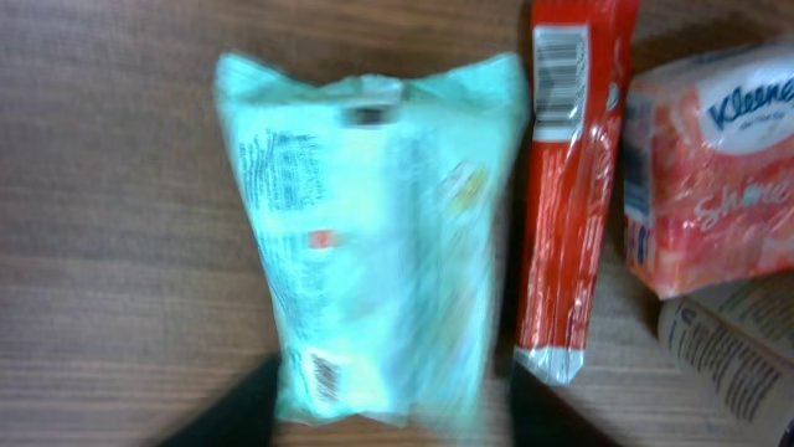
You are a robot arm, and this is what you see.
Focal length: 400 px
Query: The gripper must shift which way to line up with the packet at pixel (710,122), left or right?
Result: Right, judging by the image.
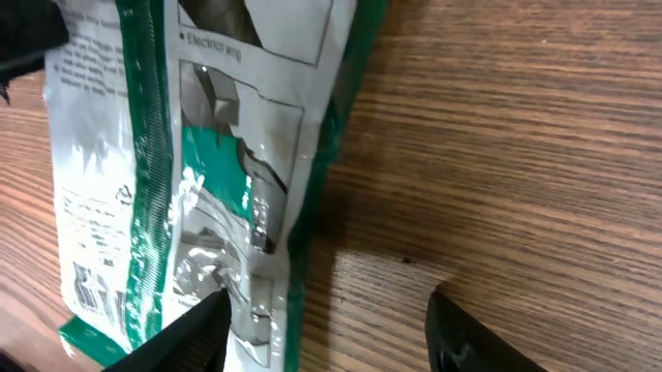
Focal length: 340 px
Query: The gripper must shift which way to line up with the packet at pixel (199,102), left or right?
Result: Left, judging by the image.
